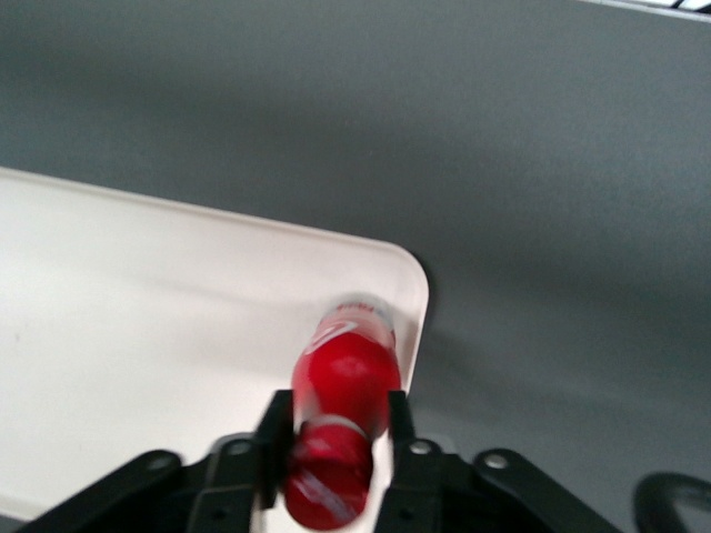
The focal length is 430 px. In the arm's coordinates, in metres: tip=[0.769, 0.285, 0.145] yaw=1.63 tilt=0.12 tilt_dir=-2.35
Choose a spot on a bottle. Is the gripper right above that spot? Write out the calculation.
Bottle: pixel (347, 371)
Where the gripper would land: (333, 414)
Offset right in the image ~ 0.003 m
Offset up in the image ~ 0.009 m
Image right, in the arm's axes = (cos(yaw), sin(yaw)) = (cos(1.63), sin(1.63)) = (-0.059, 0.998)
Image up, in the arm's axes = (-sin(yaw), cos(yaw)) = (-0.998, -0.059)
Move = offset right * image right + offset up * image up = 0.003 * (-0.059, 0.998) + 0.009 * (-0.998, -0.059) = (-0.009, 0.002) m
Goal = tip + move = (0.769, 0.285) + (-0.009, 0.002) = (0.760, 0.287) m
Distance to move = sqrt((-0.009)**2 + 0.002**2) = 0.009 m
Lined up (within 0.02 m)? 0.009 < 0.02, so yes
